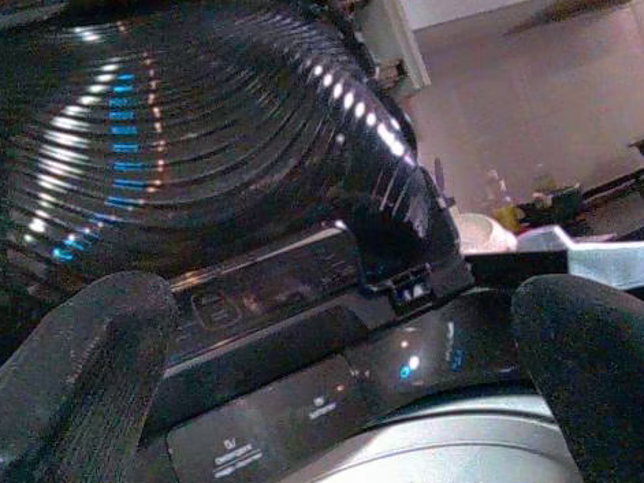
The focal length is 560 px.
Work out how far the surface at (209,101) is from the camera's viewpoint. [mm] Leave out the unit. 501
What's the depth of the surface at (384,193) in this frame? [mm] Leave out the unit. 542
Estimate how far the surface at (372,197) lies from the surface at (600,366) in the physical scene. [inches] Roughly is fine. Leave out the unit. 18
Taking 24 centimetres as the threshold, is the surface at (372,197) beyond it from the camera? yes
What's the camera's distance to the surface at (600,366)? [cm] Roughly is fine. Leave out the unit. 8
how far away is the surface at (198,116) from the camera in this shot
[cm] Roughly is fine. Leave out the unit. 49
